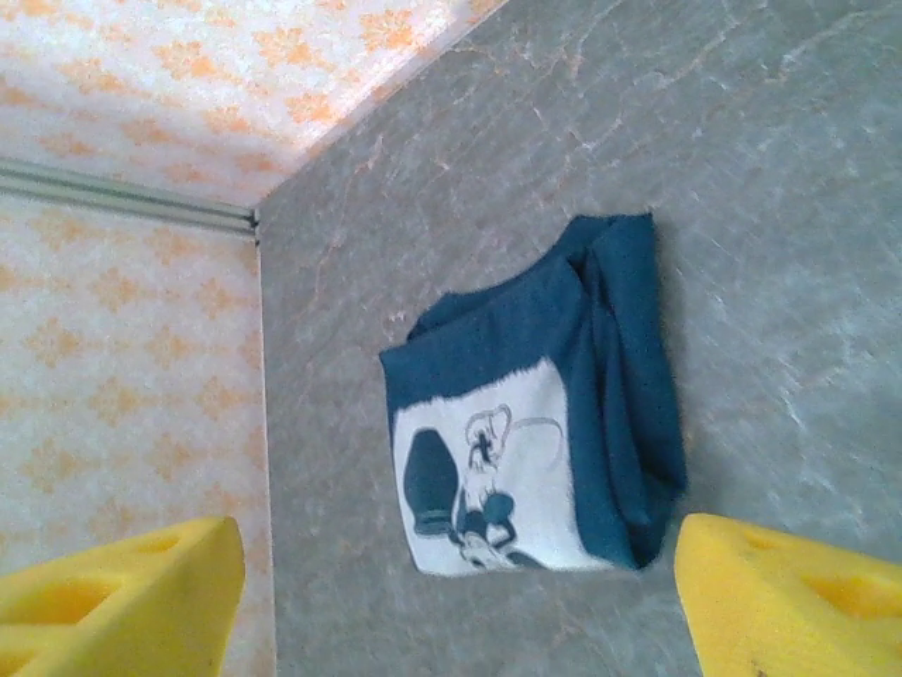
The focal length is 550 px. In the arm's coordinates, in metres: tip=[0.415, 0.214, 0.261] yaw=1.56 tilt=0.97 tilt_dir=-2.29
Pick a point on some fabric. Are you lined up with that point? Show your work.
Fabric: at (537, 444)
Going straight down, the gripper lands at: (846, 449)
Gap right in the image ≈ -0.138 m
Gap up in the image ≈ -0.003 m
Image right, in the arm's axes = (cos(yaw), sin(yaw)) = (cos(1.56), sin(1.56)) = (0.011, 1.000)
Image up, in the arm's axes = (-sin(yaw), cos(yaw)) = (-1.000, 0.011)
Move = gap right · image right + gap up · image up = -0.138 · (0.011, 1.000) + (-0.003) · (-1.000, 0.011) = (0.001, -0.138) m
New position = tip + move = (0.415, 0.214) + (0.001, -0.138) = (0.416, 0.076) m
Length of the move = √(0.001² + (-0.138)²) = 0.138 m
Lined up (within 0.02 m)? 0.138 ≥ 0.02, so no
